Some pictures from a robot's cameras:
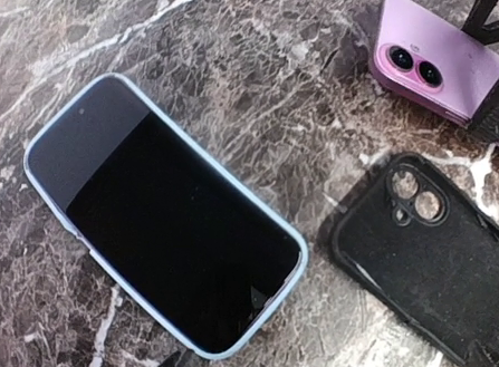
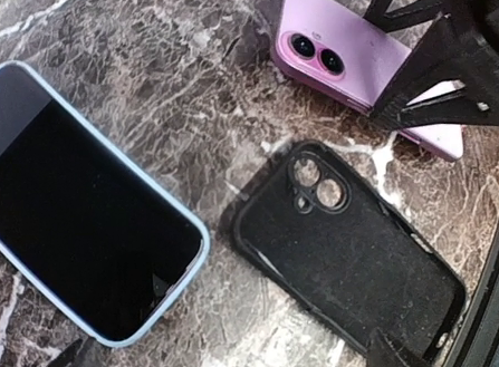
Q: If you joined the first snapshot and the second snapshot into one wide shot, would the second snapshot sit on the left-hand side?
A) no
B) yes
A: A) no
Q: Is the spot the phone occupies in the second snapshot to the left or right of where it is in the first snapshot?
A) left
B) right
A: A) left
